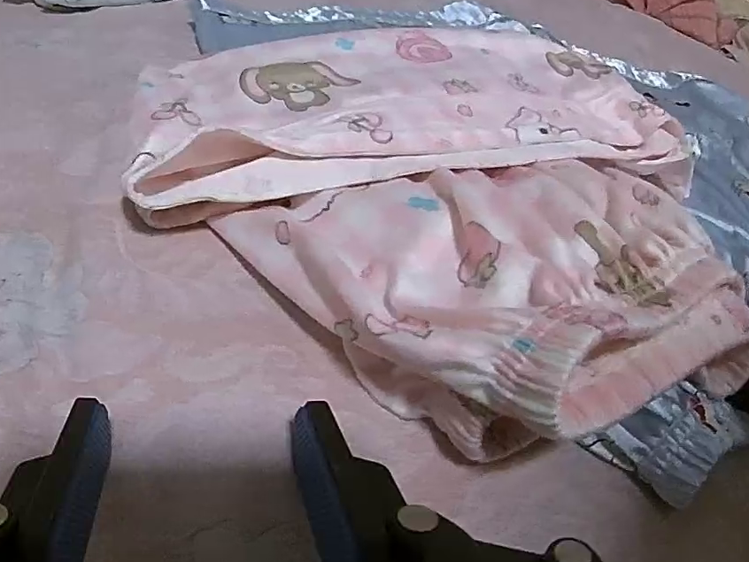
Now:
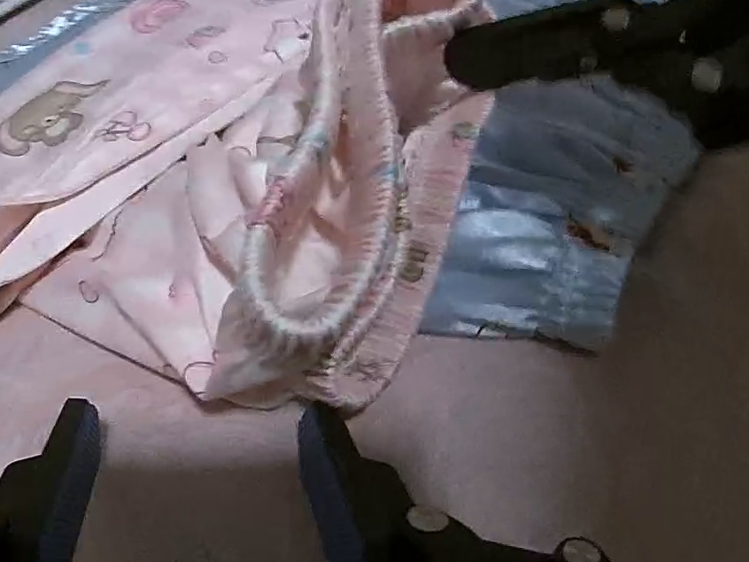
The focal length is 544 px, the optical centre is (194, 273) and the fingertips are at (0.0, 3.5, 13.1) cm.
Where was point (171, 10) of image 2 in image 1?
[434, 51]
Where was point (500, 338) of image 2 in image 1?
[605, 460]
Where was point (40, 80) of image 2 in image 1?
[296, 51]
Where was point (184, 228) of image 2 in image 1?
[393, 231]
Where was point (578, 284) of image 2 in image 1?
[685, 442]
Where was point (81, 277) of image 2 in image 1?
[283, 220]
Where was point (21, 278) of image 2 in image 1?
[224, 203]
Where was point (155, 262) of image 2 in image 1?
[356, 245]
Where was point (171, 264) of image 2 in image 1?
[371, 253]
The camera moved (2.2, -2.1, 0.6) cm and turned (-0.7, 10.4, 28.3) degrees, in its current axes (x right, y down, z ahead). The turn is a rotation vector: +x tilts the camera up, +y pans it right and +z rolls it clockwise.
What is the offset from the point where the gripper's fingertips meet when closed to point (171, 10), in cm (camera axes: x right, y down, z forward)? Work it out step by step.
In image 1: (434, 51)
Lens distortion: too large to triangulate
Depth ≈ 25.4 cm
Right of the camera ≈ -1.2 cm
Down from the camera ≈ -13.4 cm
Offset = (right, down, depth) - fingertips = (-1.2, -13.4, 25.4) - (0.0, 3.5, 13.1) = (-1.2, -16.9, 12.3) cm
If I closed now, would that point be between the fingertips? no
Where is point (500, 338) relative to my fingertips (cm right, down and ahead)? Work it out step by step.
In image 1: (605, 460)
Lens distortion: too large to triangulate
Depth ≈ 12.6 cm
Right of the camera ≈ 8.1 cm
Down from the camera ≈ 1.7 cm
Offset = (right, down, depth) - fingertips = (8.1, 1.7, 12.6) - (0.0, 3.5, 13.1) = (8.1, -1.8, -0.5) cm
If I closed now, would that point be between the fingertips? no
